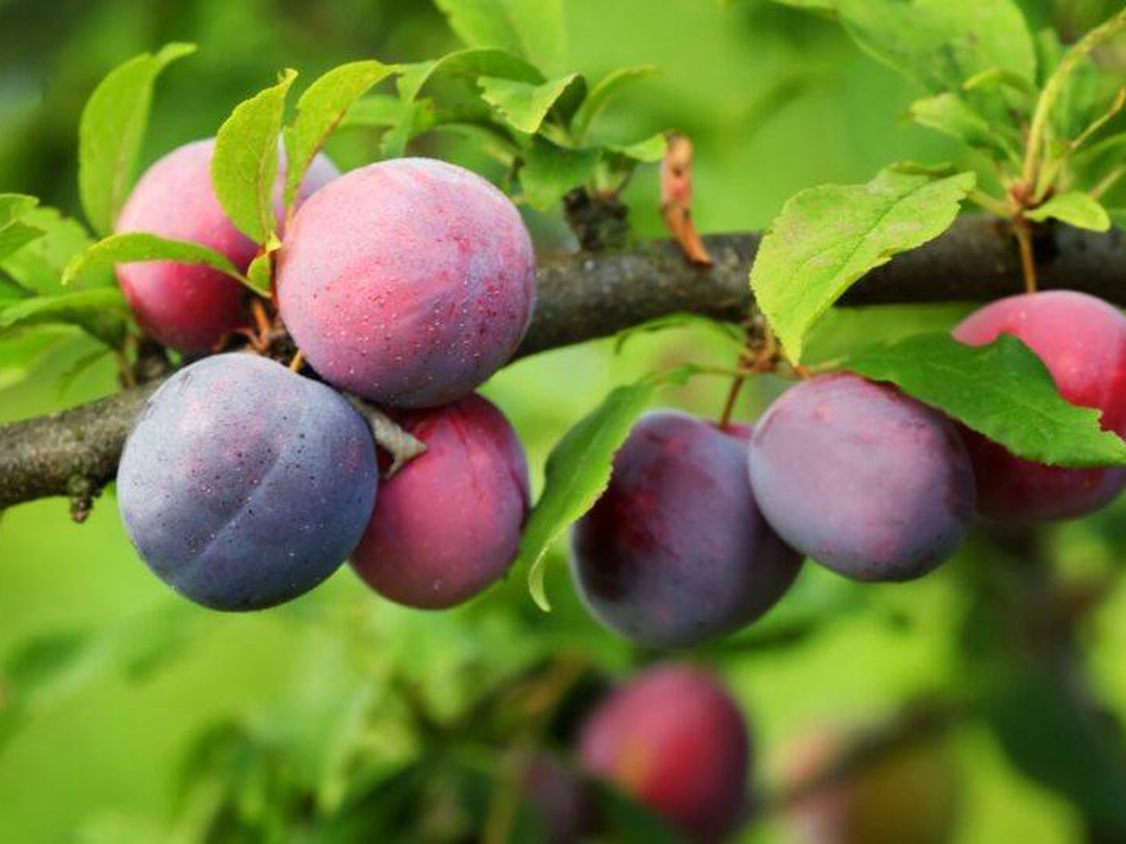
Prompt: With the gripper opened to 2 centimeters, will the plum located at 244,481 fit between the fingers? Reply YES or NO.
Response: NO

Prompt: What's the actual width across the fruit stem located at 1025,252? Measure in centimeters.
Response: 0.2 centimeters

Prompt: The fruit stem located at 1025,252 — how long is it? Measure in centimeters.
Response: 1.4 centimeters

